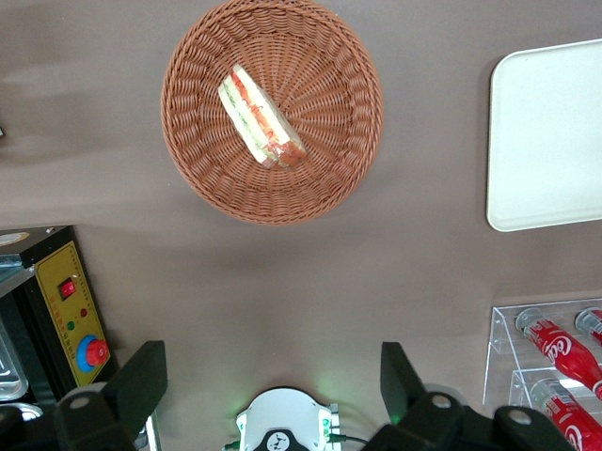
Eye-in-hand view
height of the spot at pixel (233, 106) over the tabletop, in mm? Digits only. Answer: 66
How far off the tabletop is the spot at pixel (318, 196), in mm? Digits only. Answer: 38
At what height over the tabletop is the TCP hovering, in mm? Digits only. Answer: 422
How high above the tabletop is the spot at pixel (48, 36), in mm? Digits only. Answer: 0
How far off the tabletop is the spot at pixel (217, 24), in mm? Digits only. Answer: 47
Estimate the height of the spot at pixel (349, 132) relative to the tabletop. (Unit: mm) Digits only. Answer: 15
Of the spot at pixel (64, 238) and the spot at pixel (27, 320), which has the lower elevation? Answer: spot at pixel (64, 238)
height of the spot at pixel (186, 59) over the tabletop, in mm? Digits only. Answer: 46
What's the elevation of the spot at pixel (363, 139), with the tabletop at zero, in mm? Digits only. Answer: 43
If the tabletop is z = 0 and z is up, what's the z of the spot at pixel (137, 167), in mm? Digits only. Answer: 0
